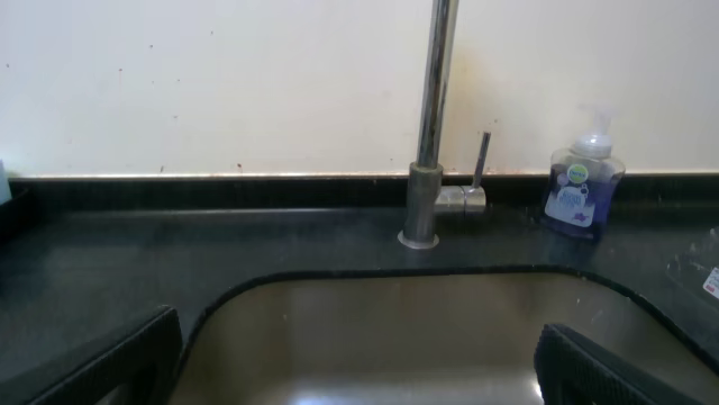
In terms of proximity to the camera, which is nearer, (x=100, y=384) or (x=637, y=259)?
(x=100, y=384)

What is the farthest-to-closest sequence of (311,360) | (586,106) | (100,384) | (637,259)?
(586,106)
(637,259)
(311,360)
(100,384)

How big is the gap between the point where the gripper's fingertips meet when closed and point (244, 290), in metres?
0.255

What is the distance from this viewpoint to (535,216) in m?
0.458

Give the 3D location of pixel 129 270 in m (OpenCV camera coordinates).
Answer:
(-0.227, 0.062, 0.359)

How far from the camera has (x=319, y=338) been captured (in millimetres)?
316

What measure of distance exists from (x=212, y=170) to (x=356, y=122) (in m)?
0.193

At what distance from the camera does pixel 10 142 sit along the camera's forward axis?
0.429 m

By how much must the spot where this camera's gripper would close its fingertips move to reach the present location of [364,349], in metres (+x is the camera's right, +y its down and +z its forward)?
(0.003, 0.092, 0.215)

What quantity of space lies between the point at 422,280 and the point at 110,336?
30.2 centimetres

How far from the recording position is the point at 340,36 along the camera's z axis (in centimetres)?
41.6

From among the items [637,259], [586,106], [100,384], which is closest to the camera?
[100,384]

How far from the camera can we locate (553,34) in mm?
429

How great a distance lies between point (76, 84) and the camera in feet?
1.352

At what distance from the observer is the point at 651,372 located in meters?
0.292

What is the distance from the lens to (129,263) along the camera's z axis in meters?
0.367

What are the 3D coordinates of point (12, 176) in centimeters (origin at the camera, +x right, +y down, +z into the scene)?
(-41.6, -3.8, 43.6)

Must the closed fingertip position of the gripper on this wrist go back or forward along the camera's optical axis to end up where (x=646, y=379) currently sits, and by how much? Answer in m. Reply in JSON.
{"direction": "back", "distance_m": 0.031}

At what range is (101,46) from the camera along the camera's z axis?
1.310ft

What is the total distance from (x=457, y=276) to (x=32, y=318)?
14.79 inches

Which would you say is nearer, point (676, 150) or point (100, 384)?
point (100, 384)

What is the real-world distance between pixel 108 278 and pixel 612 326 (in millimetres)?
473

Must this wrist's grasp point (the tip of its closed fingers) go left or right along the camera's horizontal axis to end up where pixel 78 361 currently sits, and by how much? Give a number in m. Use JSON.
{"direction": "left", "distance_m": 0.051}

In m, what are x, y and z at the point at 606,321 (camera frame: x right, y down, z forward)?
(0.227, 0.105, 0.336)

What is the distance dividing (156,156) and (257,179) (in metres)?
0.128

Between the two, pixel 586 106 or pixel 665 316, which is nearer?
pixel 665 316

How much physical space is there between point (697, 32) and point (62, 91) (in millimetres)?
750
